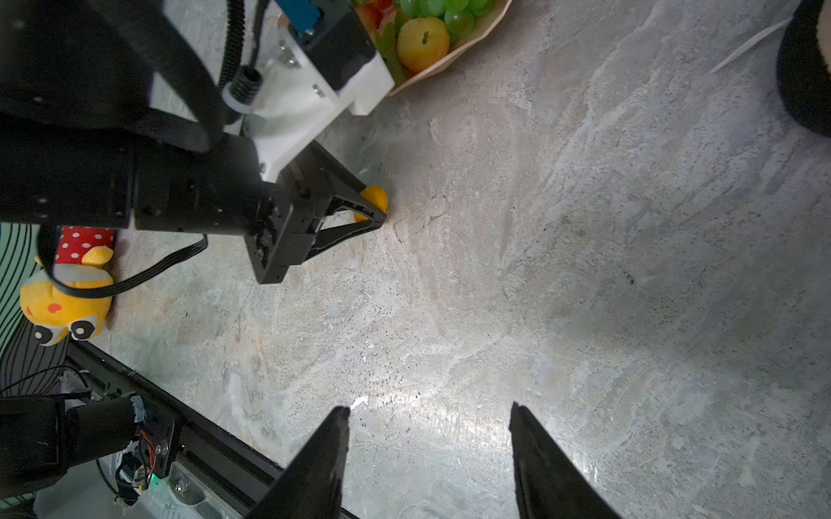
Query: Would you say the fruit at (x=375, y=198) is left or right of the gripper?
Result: left
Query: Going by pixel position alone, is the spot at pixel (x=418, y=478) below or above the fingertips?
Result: below
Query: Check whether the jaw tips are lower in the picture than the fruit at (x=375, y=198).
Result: yes
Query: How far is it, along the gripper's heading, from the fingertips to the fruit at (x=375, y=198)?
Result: ~18.9 centimetres
